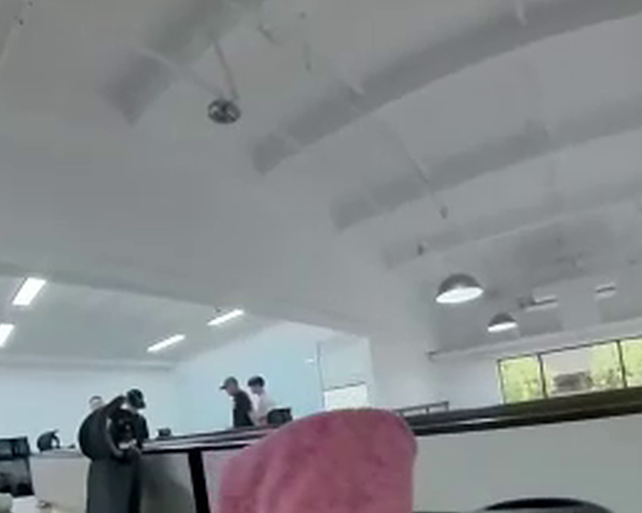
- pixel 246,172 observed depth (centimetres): 394.0
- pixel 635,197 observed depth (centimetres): 420.5
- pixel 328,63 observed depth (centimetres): 312.0
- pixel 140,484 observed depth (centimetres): 65.8
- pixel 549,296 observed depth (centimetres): 546.4
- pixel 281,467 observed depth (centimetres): 10.0
